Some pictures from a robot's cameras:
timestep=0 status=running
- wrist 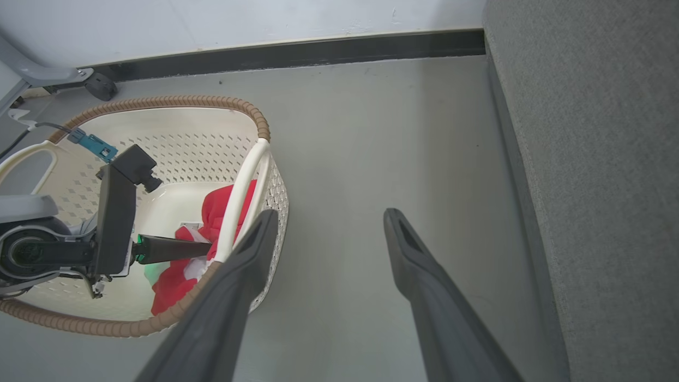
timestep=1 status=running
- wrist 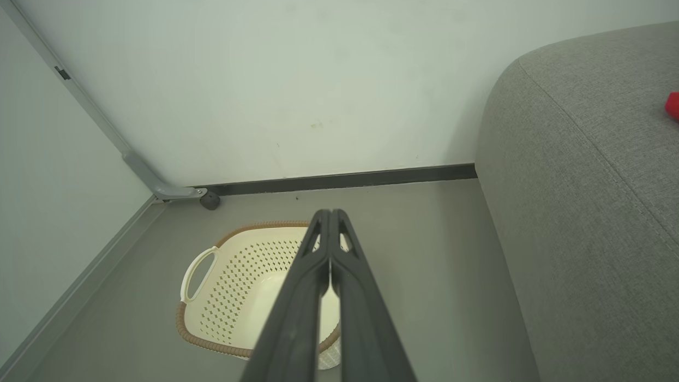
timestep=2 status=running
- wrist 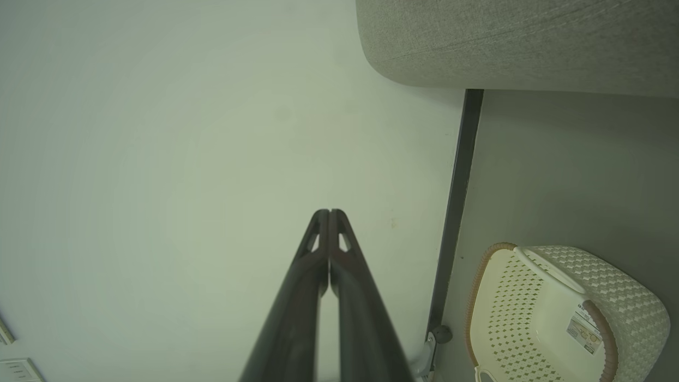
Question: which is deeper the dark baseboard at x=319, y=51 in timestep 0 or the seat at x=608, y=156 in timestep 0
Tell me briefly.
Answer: The dark baseboard, by depth.

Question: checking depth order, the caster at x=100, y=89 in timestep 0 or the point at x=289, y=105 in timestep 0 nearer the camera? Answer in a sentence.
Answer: The point at x=289, y=105 in timestep 0 is closer to the camera.

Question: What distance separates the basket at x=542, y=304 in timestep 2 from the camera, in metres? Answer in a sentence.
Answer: It's about 0.51 meters away.

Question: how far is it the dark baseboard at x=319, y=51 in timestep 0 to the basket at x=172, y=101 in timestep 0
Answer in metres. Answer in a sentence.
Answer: The distance is about 0.30 meters.

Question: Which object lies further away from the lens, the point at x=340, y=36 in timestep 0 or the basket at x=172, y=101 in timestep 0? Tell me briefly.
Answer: Probably the point at x=340, y=36 in timestep 0.

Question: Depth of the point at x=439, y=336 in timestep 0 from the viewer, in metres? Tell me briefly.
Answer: Around 0.06 meters.

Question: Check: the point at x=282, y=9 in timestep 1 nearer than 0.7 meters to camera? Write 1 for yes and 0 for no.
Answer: 1

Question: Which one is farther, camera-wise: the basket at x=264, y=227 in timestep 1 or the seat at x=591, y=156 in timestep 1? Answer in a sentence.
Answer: I'd go with the basket.

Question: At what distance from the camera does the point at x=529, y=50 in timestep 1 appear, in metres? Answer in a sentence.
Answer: Its depth is about 0.48 meters.

